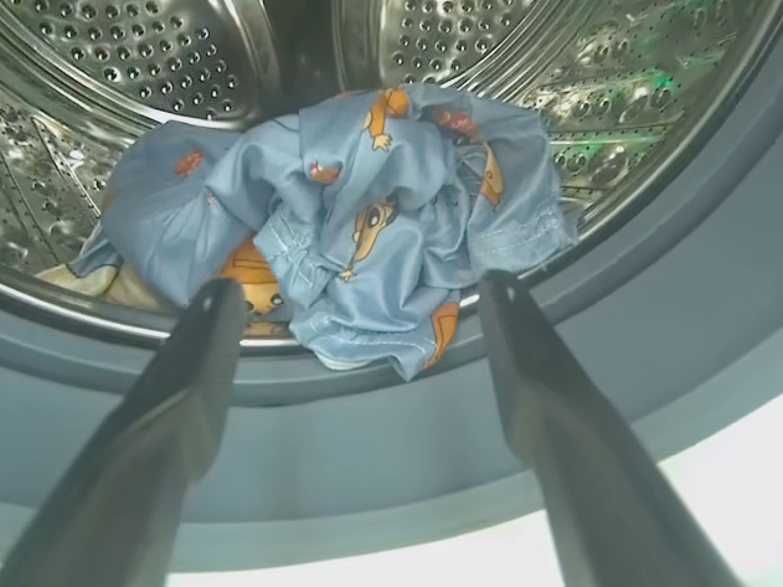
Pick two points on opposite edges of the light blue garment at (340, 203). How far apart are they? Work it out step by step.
Actual span ≈ 9.7 cm
Edge pixels: (292, 335), (381, 93)
Span in pixels = √((381 - 292)² + (335 - 93)²) = 258 px
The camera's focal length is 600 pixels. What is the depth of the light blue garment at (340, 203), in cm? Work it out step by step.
Depth = focal length × actual span / span in pixels = 600 × 9.7 / 258 = 22.6 cm
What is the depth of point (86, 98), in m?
0.458
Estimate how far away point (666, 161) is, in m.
0.211
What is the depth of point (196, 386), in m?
0.081
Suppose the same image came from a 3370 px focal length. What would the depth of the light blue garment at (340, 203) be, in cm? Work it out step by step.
Depth = focal length × actual span / span in pixels = 3370 × 9.7 / 258 = 126.7 cm
